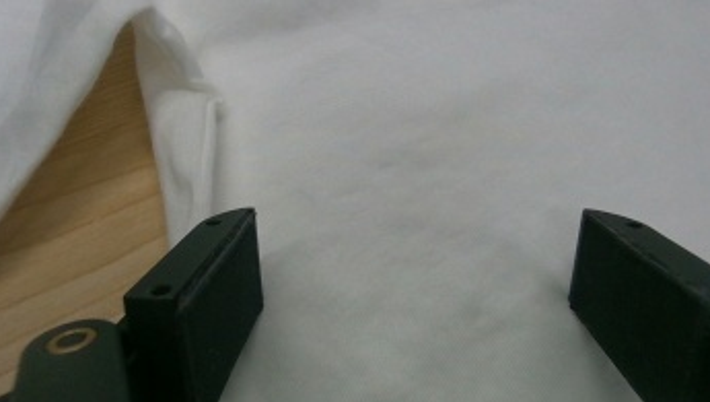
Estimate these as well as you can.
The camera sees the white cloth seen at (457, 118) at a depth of 12.3 centimetres.
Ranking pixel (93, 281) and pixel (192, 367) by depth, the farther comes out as pixel (93, 281).
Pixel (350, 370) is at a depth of 8.2 centimetres.
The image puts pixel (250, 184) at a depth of 10.8 centimetres.
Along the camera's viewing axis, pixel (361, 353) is 8.3 centimetres out.
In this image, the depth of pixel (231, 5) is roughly 15.1 centimetres.
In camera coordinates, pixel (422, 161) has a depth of 10.7 centimetres.
